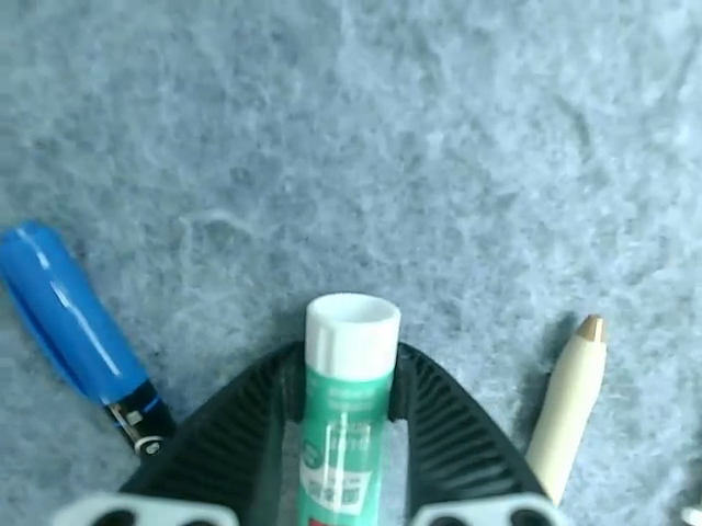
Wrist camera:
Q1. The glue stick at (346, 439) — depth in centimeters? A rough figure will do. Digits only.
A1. 10

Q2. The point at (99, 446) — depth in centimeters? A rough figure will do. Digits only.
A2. 12

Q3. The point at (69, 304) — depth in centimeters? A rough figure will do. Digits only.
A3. 10

